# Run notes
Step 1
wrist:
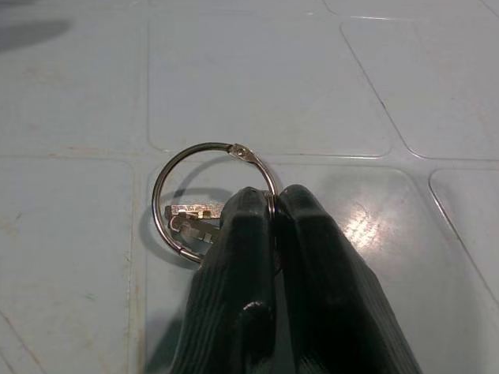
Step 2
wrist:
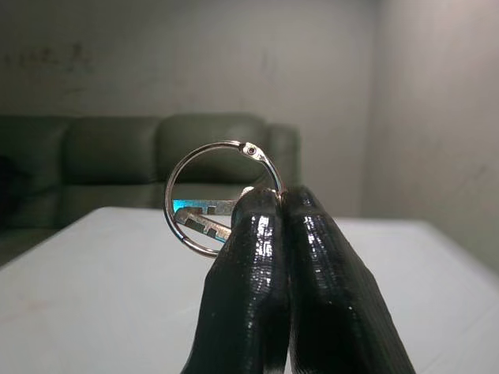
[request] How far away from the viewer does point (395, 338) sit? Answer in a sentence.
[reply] It's about 6.4 centimetres away.
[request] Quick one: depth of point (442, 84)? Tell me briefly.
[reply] Somewhere near 88.6 centimetres.
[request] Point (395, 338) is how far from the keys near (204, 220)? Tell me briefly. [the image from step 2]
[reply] Around 7.0 centimetres, point to point.
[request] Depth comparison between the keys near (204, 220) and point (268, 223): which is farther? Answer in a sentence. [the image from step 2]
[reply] The keys near (204, 220) are the more distant one.
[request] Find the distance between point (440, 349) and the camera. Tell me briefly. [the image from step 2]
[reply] 34.4 centimetres from the camera.
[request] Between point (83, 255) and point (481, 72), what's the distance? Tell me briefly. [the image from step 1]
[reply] Close to 20.4 centimetres.
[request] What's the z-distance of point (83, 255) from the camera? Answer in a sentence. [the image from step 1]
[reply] I'd estimate 9.9 centimetres.
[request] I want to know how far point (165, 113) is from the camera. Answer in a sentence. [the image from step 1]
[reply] Point (165, 113) sits about 13.4 centimetres away.
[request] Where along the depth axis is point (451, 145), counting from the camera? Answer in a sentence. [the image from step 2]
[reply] That's 83.7 centimetres.
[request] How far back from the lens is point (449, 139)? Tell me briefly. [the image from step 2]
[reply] Close to 84.8 centimetres.
